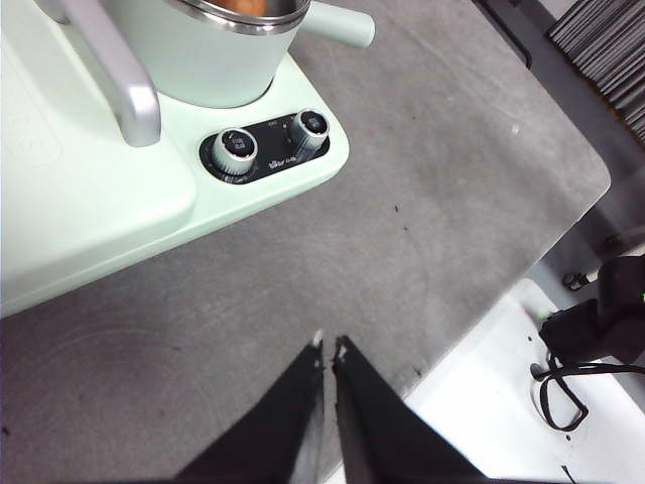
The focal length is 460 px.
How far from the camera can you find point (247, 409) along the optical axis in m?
0.344

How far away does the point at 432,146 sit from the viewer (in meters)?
0.610

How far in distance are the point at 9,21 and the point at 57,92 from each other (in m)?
0.064

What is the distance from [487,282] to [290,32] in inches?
13.63

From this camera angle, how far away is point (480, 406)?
443mm

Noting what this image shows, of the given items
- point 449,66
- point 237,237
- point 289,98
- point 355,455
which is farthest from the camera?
point 449,66

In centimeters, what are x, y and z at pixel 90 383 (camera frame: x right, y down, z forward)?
(-15.9, 9.4, 30.6)

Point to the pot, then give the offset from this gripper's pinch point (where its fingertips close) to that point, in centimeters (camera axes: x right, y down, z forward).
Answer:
[207, 56], offset (-9.1, -16.6, 21.4)

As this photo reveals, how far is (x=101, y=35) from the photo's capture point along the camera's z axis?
28.2 cm

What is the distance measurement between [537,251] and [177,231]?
478mm

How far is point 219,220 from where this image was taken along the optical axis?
1.147 feet

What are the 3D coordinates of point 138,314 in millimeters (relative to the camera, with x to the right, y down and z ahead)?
(-142, 53, 340)

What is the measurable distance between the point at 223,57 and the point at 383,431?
326 millimetres

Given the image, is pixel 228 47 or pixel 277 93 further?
pixel 277 93

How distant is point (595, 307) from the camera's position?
0.487 metres

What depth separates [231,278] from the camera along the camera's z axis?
38.8cm

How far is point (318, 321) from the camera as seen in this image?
1.337 ft

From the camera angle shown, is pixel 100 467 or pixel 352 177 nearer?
pixel 100 467
